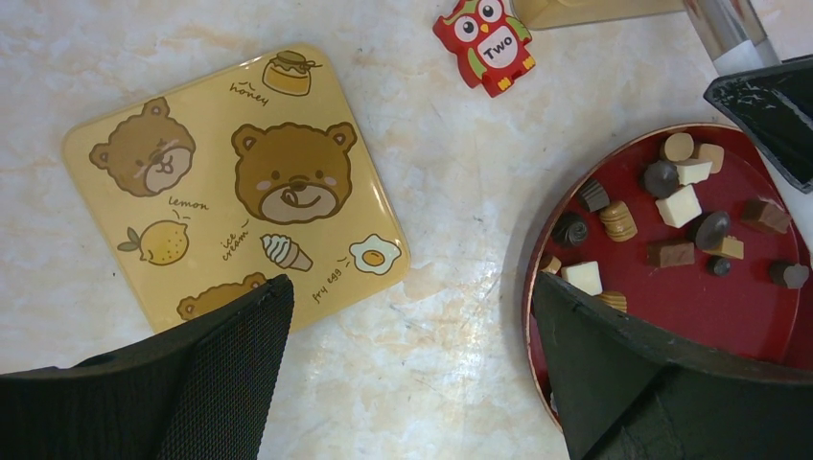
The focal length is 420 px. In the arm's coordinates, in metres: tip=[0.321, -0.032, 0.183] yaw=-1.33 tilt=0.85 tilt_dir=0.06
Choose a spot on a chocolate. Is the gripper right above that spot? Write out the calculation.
Chocolate: pixel (591, 195)
Spot straight below the gripper: (370, 247)
Offset right in the picture: about 0.170 m
Offset up in the picture: about 0.040 m
Picture right, in the arm's axes = (cos(yaw), sin(yaw)) = (cos(-1.33), sin(-1.33)) = (0.238, -0.971)
Picture up, in the arm's axes = (-sin(yaw), cos(yaw)) = (0.971, 0.238)
Move = offset right * picture right + offset up * picture up = 0.170 * (0.238, -0.971) + 0.040 * (0.971, 0.238) = (0.079, -0.156) m
New position = tip + move = (0.321, -0.032) + (0.079, -0.156) = (0.400, -0.188) m
Length of the move = sqrt(0.079^2 + (-0.156)^2) = 0.175 m
Lined up (within 0.02 m)? 0.175 >= 0.02, so no
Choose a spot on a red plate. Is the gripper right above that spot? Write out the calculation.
Red plate: pixel (732, 311)
Spot straight below the gripper: (370, 247)
Offset right in the picture: about 0.335 m
Offset up in the picture: about -0.065 m
Picture right, in the arm's axes = (cos(yaw), sin(yaw)) = (cos(-1.33), sin(-1.33)) = (0.238, -0.971)
Picture up, in the arm's axes = (-sin(yaw), cos(yaw)) = (0.971, 0.238)
Move = offset right * picture right + offset up * picture up = 0.335 * (0.238, -0.971) + (-0.065) * (0.971, 0.238) = (0.017, -0.341) m
New position = tip + move = (0.321, -0.032) + (0.017, -0.341) = (0.338, -0.373) m
Length of the move = sqrt(0.017^2 + (-0.341)^2) = 0.341 m
Lined up (within 0.02 m)? 0.341 >= 0.02, so no
